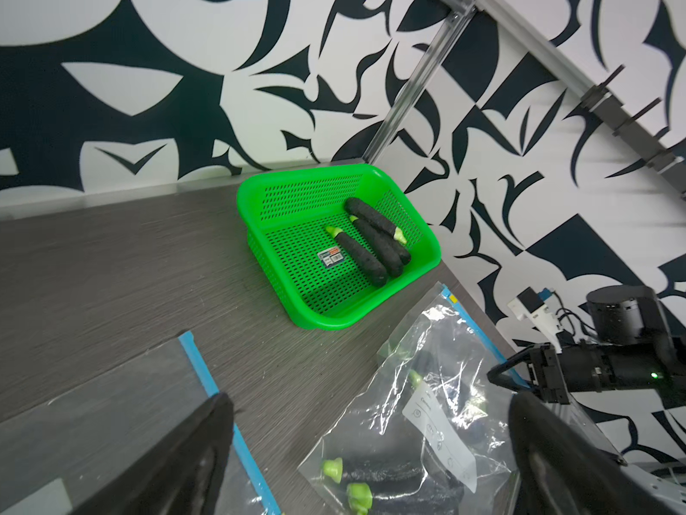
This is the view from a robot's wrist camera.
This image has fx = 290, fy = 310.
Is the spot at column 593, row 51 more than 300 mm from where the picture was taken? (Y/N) Y
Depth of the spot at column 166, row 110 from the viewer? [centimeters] Around 40.8 cm
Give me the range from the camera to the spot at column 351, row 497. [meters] Around 0.353 m
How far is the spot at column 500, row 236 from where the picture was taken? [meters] Around 0.694 m
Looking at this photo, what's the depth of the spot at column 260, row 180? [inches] Around 17.6 in
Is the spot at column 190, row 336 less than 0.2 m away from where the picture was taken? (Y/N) N
